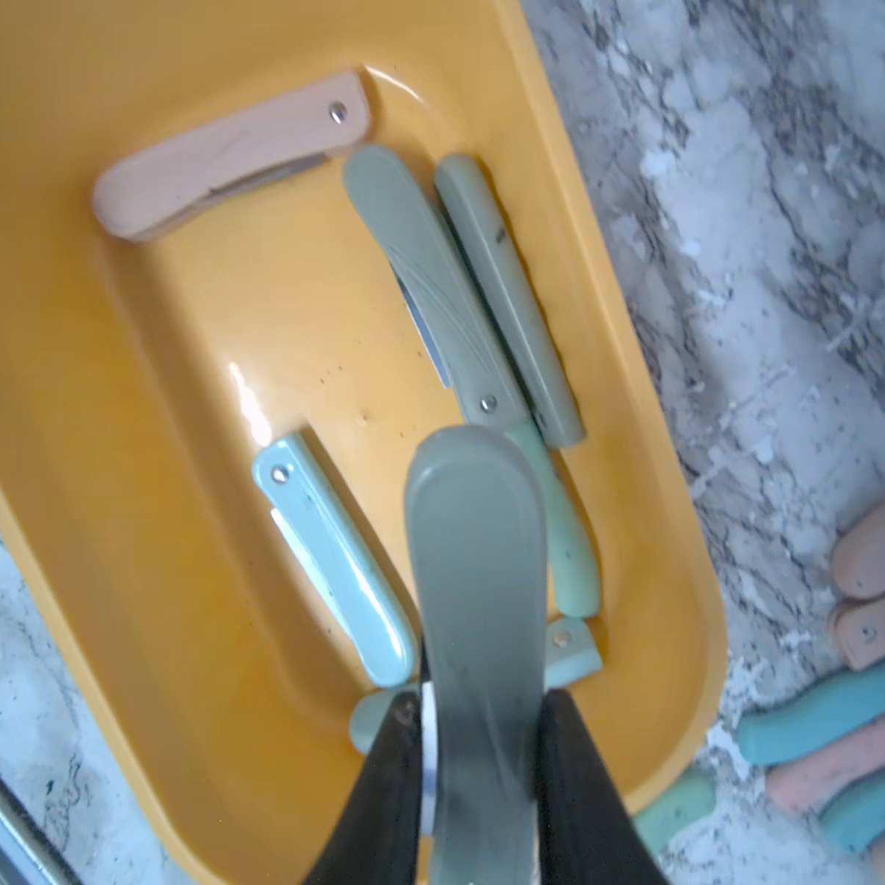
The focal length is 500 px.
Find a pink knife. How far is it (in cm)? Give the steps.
Location: (230, 153)
Edges: (96, 215), (367, 97)
Span in pixels = √((367 − 96)² + (215 − 97)²) = 296 px
Physical span ≈ 9.9 cm
Distance = focal length × physical span ÷ span in pixels = 500 × 9.9 ÷ 296 = 16.7 cm
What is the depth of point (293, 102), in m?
0.168
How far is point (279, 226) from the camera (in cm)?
17.7
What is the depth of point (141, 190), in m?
0.168
